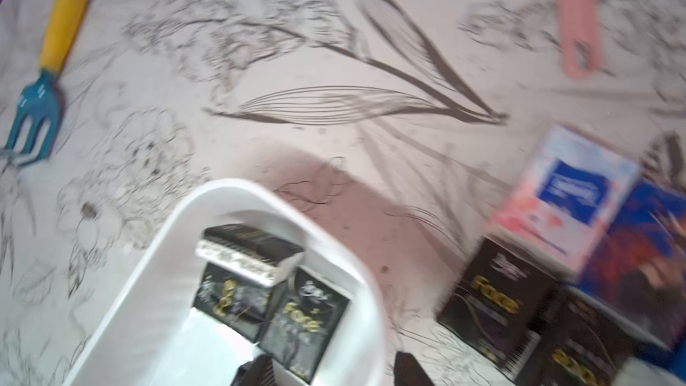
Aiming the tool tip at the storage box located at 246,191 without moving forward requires 6 cm left and 2 cm up.
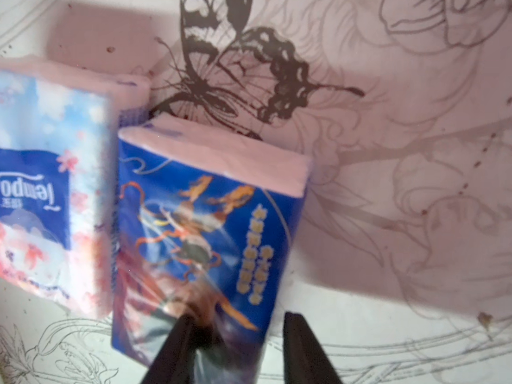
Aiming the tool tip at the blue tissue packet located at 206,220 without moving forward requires 1 cm left and 4 cm up.
